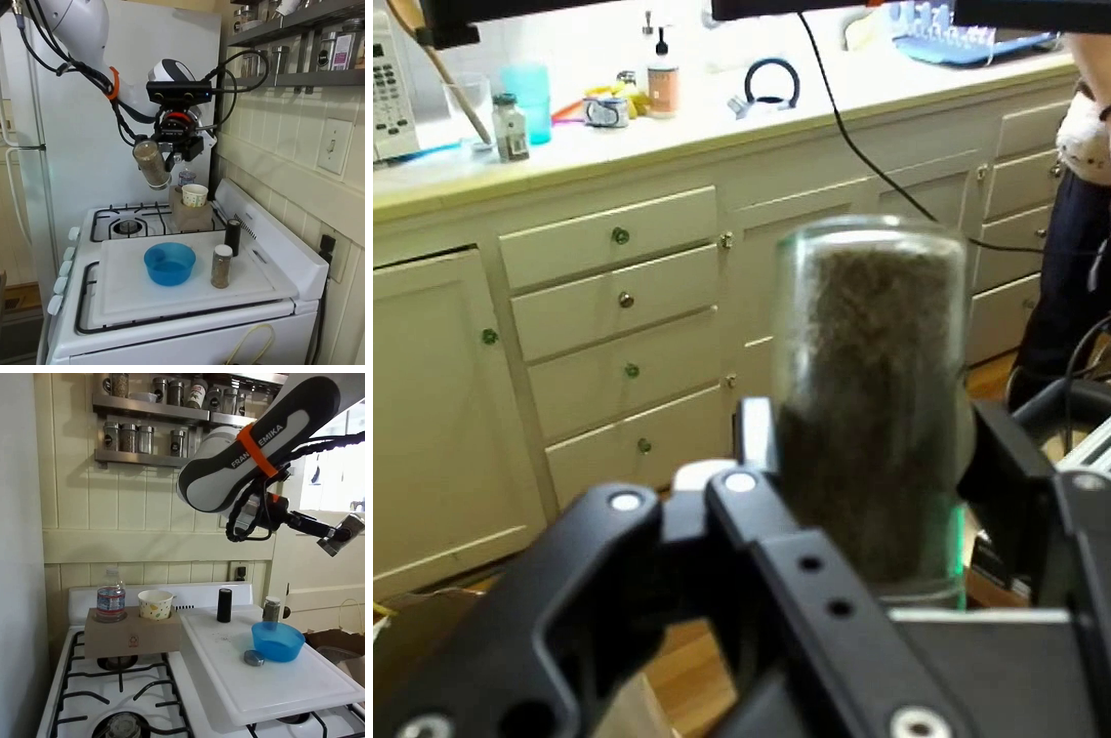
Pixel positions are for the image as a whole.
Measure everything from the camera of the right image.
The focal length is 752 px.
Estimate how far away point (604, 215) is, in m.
1.451
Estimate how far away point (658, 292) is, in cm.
160.1
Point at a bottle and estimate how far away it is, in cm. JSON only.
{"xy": [873, 348], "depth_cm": 15.4}
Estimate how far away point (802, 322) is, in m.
0.160
